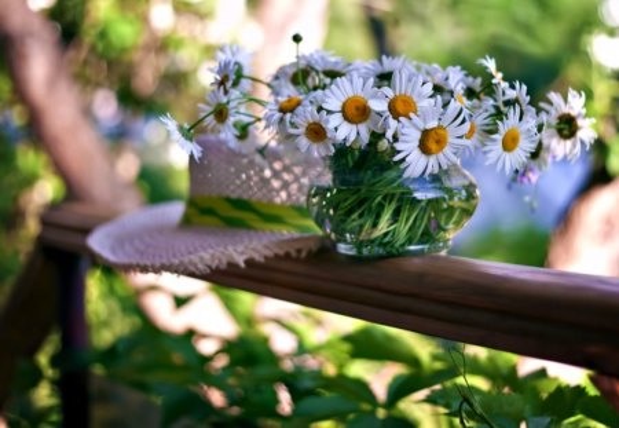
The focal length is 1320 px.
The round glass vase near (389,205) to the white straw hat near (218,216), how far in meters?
The straight-line distance between the round glass vase near (389,205) and the white straw hat near (218,216) is 0.247 m.
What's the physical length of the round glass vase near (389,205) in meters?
Along its longest axis, the round glass vase near (389,205) measures 0.130 m.
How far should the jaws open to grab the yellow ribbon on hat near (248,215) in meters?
From the image, the width of the yellow ribbon on hat near (248,215) is estimated at 0.025 m.
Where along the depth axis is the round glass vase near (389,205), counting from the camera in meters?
Measured from the camera, the round glass vase near (389,205) is 1.027 m away.
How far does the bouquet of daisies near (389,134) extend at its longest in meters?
The overall length of the bouquet of daisies near (389,134) works out to 0.332 m.
